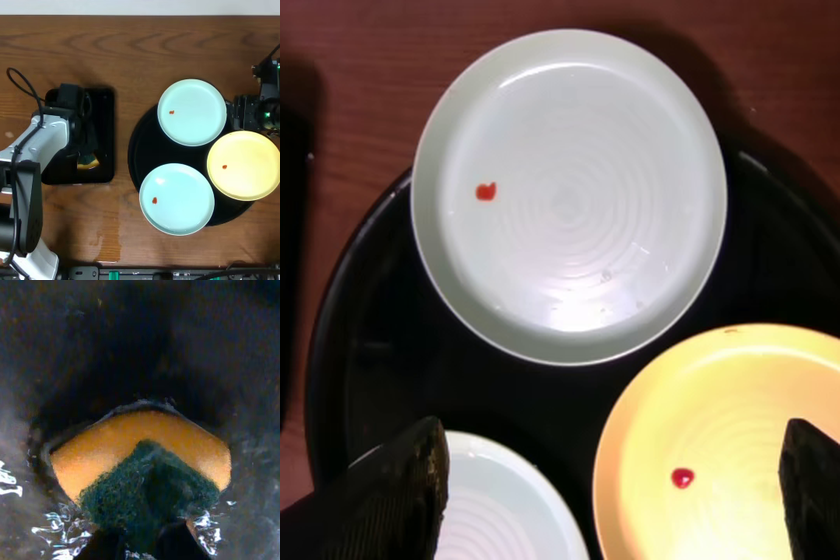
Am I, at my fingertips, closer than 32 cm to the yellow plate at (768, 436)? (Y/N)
Y
